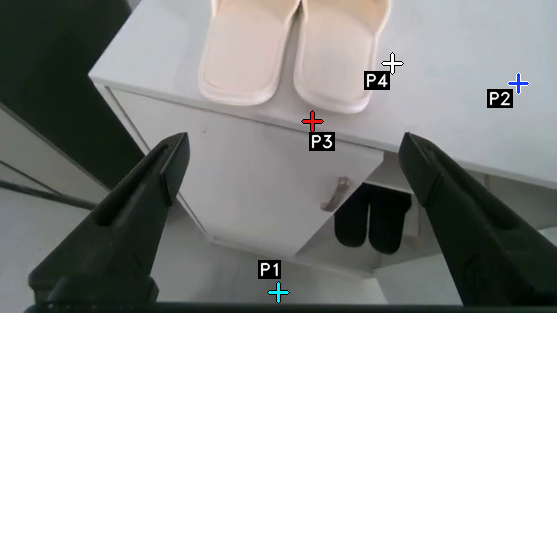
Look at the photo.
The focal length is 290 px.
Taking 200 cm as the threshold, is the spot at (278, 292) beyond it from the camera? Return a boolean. False
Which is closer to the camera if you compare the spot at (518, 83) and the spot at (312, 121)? spot at (312, 121)
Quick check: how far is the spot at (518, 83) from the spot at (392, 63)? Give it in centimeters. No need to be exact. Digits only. 17
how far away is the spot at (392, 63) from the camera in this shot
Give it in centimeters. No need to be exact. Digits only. 38
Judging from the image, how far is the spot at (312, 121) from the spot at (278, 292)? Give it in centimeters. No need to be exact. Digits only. 82
